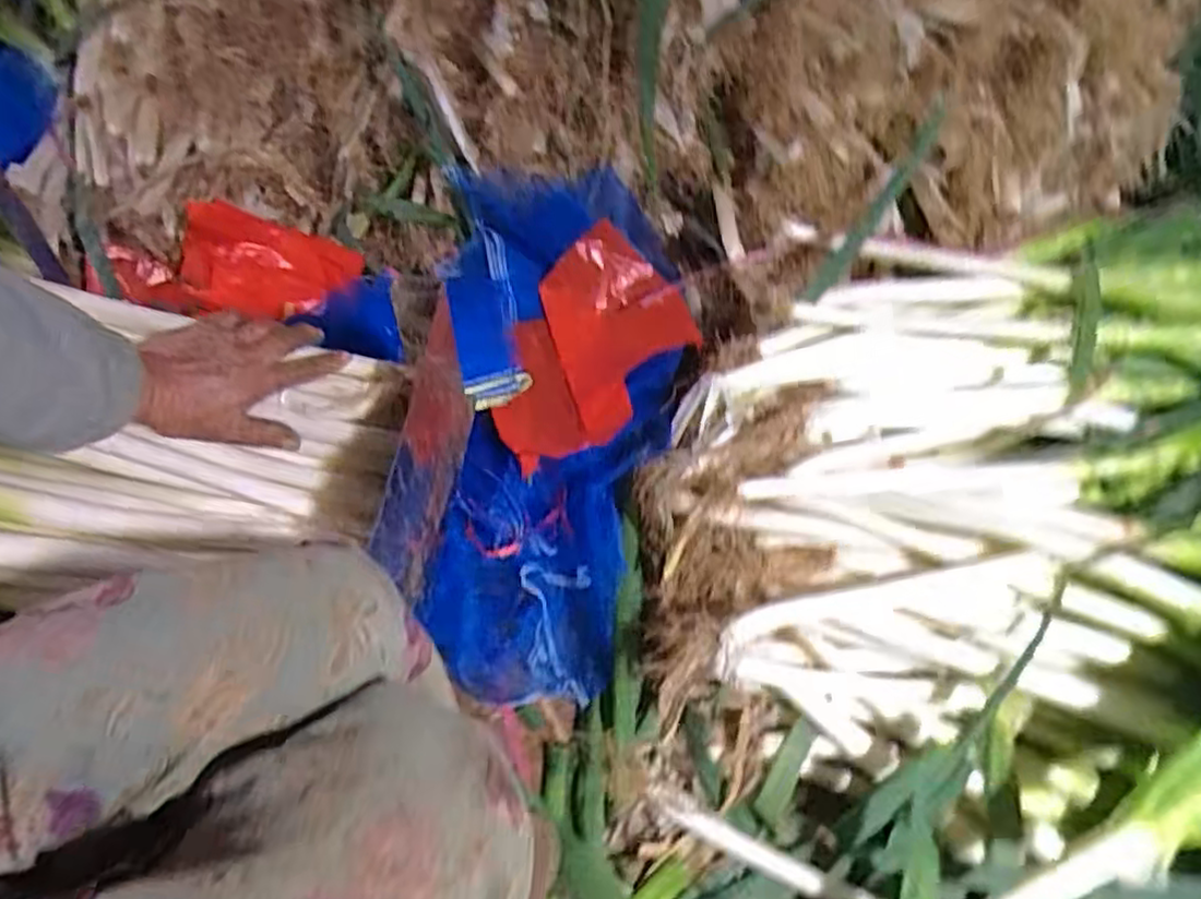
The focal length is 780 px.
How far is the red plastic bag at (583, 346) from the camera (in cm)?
89.0
